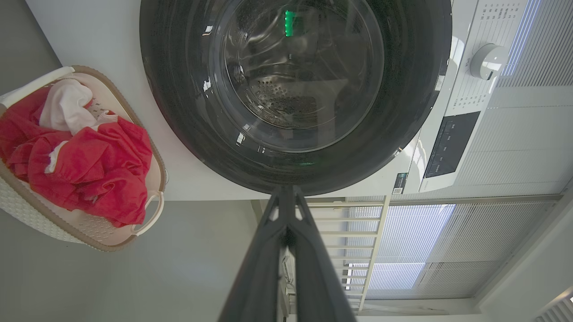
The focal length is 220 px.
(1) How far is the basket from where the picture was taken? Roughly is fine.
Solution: Looks like 41 centimetres.
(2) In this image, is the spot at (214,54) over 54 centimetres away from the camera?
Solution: no
